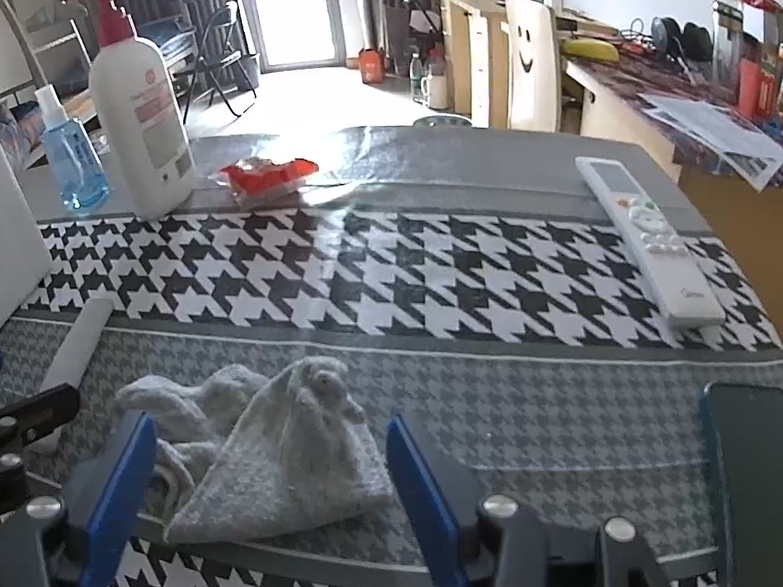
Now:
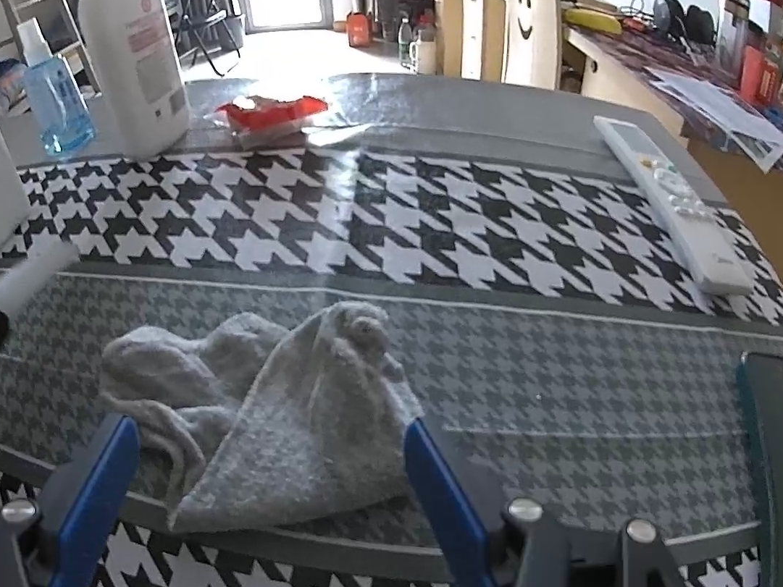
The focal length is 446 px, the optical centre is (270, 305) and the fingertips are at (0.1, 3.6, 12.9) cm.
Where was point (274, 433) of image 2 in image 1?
[250, 464]
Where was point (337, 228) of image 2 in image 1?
[320, 286]
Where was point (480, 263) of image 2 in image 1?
[447, 314]
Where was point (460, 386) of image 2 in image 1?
[416, 426]
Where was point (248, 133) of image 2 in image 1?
[246, 196]
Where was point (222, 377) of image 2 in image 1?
[212, 418]
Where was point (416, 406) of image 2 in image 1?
[371, 444]
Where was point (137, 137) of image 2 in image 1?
[147, 199]
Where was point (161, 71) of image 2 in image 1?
[166, 139]
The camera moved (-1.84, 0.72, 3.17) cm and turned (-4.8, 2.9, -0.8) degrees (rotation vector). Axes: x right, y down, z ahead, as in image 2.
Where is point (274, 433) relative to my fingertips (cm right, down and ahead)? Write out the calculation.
In image 1: (250, 464)
Lens distortion: small
With the camera's turn undone = (250, 464) rotated by (4.8, -2.9, 0.8) degrees = (226, 423)
Shift in x = 226 - 274 = -48 px
Pixels from centre = 226 - 270 = -44 px
Depth = (focal length * move right - pixels from centre * move ahead) / shift = (446 * (-1.84) - (-44) * 3.17) / (-48) = (-820.64 - (-139.48)) / (-48) = -681.16 / (-48) = 14.2 cm
Right of the camera = (x - centre x) * depth / focal length = (274 - 270) * 14.2 / 446 = 0.1 cm
Down from the camera = (y - centre y) * depth / focal length = (433 - 305) * 14.2 / 446 = 4.1 cm
Offset = (right, down, depth) - fingertips = (0.1, 4.1, 14.2) - (0.1, 3.6, 12.9) = (0.0, 0.5, 1.3) cm
Is that point where the fingertips would close? maybe
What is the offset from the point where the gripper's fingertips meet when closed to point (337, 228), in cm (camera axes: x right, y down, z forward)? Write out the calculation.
In image 1: (320, 286)
Lens distortion: small
With the camera's turn undone = (320, 286) rotated by (4.8, -2.9, 0.8) degrees = (298, 249)
Shift in x = 298 - 337 = -39 px
Pixels from centre = 298 - 270 = 28 px
Depth = (focal length * move right - pixels from centre * move ahead) / shift = (446 * (-1.84) - 28 * 3.17) / (-39) = (-820.64 - 88.76) / (-39) = -909.4 / (-39) = 23.3 cm
Right of the camera = (x - centre x) * depth / focal length = (337 - 270) * 23.3 / 446 = 3.5 cm
Down from the camera = (y - centre y) * depth / focal length = (228 - 305) * 23.3 / 446 = -4.0 cm
Offset = (right, down, depth) - fingertips = (3.5, -4.0, 23.3) - (0.1, 3.6, 12.9) = (3.4, -7.6, 10.4) cm
Is that point where the fingertips would close? no
